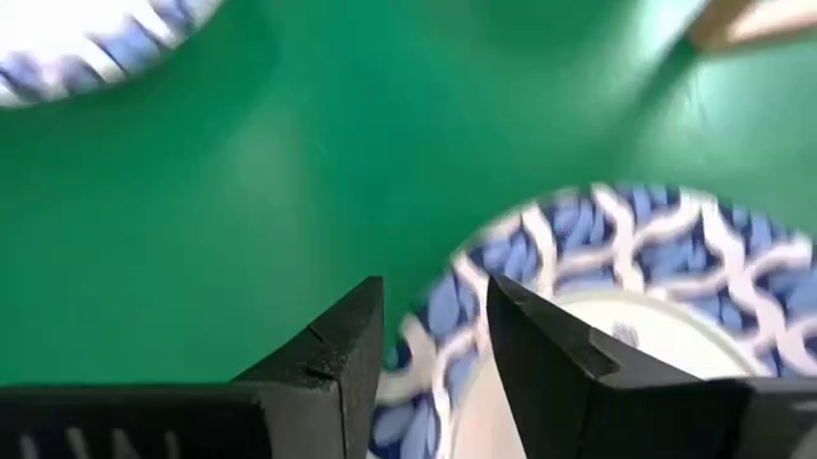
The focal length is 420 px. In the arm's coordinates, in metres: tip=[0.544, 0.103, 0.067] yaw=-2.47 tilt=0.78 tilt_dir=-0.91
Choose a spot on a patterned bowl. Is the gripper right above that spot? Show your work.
Patterned bowl: at (78, 43)
Where the gripper would land: (443, 304)
Gap right in the picture ≈ -0.128 m
Gap up in the picture ≈ 0.093 m
Picture right, in the arm's axes = (cos(yaw), sin(yaw)) = (cos(-2.47), sin(-2.47)) = (-0.783, -0.622)
Picture up, in the arm's axes = (-sin(yaw), cos(yaw)) = (0.622, -0.783)
Move = gap right × picture right + gap up × picture up = -0.128 × (-0.783, -0.622) + 0.093 × (0.622, -0.783) = (0.158, 0.007) m
Target = tip + move = (0.544, 0.103) + (0.158, 0.007) = (0.702, 0.110) m
Distance to move = √(0.158² + 0.007²) = 0.158 m
Lined up (within 0.02 m)? 0.158 ≥ 0.02, so no
